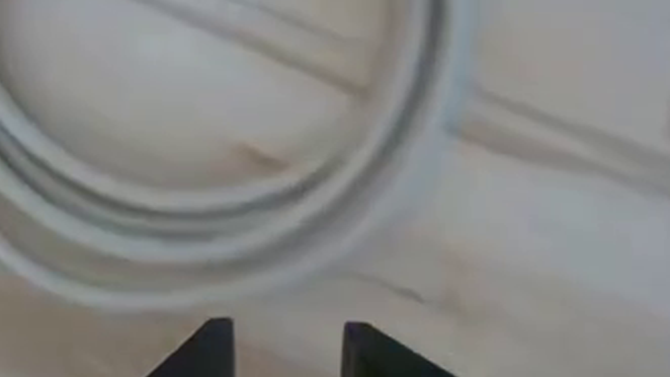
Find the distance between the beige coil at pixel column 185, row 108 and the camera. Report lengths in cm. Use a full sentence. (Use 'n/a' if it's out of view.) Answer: The z-distance from the camera to the beige coil at pixel column 185, row 108 is 17.8 cm.
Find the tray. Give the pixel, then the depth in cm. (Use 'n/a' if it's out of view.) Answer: n/a
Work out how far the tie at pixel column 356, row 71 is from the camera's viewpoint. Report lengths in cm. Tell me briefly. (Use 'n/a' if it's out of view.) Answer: n/a
